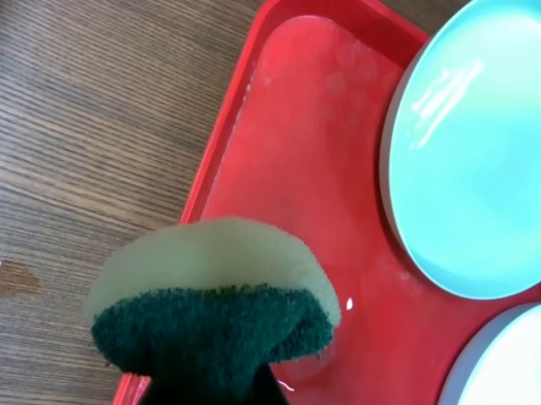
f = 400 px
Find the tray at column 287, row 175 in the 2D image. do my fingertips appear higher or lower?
In the 2D image, the fingertips appear lower than the tray at column 287, row 175.
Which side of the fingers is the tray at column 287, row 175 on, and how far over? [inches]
Approximately 1.5 in to the right.
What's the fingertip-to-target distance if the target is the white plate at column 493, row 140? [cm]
25.6 cm in a straight line.
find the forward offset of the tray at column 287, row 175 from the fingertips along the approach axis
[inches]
Roughly 5.3 in ahead of the tips.
